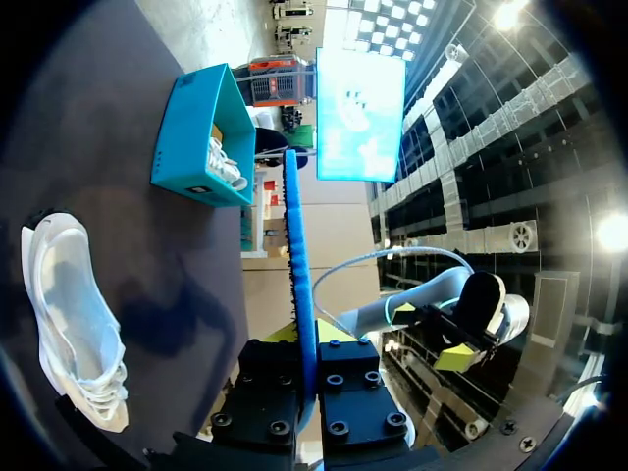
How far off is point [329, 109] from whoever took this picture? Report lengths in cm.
121.4 cm
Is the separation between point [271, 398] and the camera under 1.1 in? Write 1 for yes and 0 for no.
0
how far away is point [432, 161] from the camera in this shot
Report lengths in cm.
509.5 cm
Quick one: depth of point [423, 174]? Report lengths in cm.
562.5 cm
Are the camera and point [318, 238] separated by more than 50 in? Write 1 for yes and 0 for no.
1
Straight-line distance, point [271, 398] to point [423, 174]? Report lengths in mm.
6929 mm
